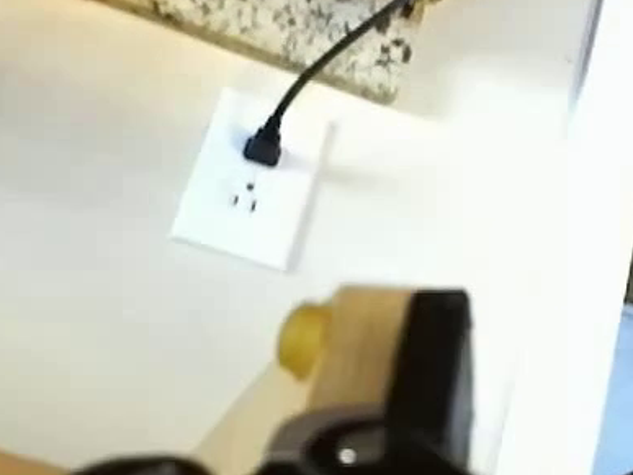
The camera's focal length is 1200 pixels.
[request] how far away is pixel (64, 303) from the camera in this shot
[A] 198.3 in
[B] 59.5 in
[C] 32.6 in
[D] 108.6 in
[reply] C
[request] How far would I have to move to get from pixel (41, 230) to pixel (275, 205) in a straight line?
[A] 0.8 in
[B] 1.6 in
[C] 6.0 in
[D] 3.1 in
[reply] C
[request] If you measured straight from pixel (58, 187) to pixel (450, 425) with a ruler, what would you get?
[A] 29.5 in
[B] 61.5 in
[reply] A
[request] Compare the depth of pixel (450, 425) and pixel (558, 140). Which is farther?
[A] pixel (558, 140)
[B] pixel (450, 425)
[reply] A
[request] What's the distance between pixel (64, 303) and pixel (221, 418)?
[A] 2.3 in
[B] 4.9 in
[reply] B
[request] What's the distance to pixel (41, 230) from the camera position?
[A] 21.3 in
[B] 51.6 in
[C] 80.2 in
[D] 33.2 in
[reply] D
